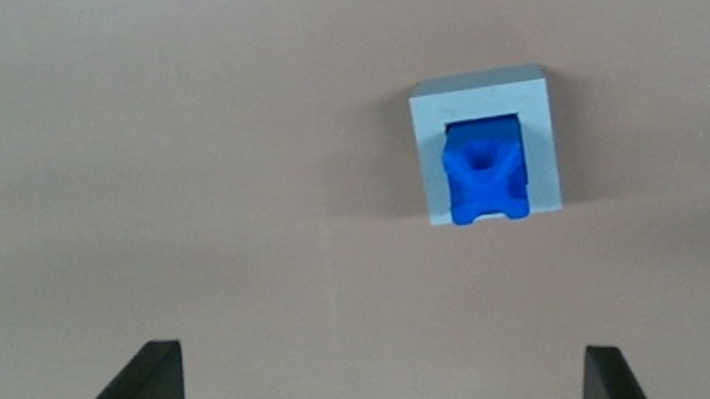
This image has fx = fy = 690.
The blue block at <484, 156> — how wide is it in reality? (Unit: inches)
1.8
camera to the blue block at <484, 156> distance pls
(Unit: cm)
40.7
